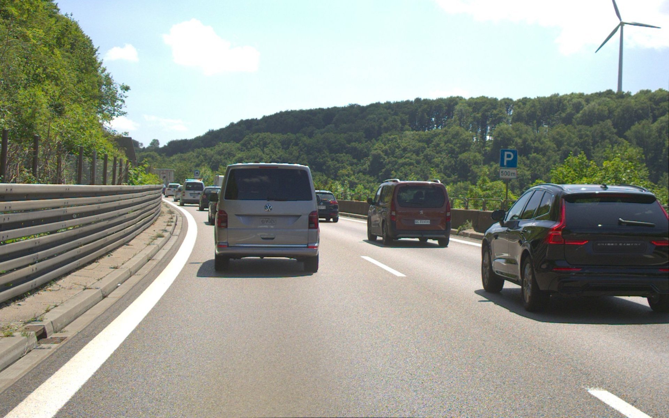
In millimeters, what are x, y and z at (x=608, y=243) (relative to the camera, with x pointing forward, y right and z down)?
(13711, 3173, 441)

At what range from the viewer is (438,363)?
1049 cm

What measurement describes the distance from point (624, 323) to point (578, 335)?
4.76 ft

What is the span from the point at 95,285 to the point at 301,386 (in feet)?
27.0

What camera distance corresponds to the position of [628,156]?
52.2 metres

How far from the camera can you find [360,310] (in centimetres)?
1494

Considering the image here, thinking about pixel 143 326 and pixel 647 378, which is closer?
pixel 647 378

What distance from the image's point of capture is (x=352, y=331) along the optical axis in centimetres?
1294

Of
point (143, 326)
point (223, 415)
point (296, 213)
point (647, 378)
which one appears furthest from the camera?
point (296, 213)

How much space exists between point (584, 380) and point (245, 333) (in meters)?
3.97

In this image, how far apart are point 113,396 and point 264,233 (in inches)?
453

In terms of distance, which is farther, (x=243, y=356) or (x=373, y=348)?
(x=373, y=348)

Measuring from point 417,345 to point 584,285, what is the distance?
290cm

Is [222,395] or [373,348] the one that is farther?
[373,348]

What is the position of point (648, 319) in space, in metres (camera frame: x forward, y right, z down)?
(14.49, 3.84, 1.39)

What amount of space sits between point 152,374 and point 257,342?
216cm

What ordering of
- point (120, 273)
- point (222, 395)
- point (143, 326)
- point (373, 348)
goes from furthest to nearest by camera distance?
point (120, 273) → point (143, 326) → point (373, 348) → point (222, 395)

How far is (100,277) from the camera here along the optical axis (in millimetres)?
18188

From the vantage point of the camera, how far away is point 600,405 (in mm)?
8529

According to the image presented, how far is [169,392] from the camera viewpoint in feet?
29.1

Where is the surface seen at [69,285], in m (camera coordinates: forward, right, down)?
(16.54, -3.64, 1.11)

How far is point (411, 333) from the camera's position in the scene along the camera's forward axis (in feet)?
41.8

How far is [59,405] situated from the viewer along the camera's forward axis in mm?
8266
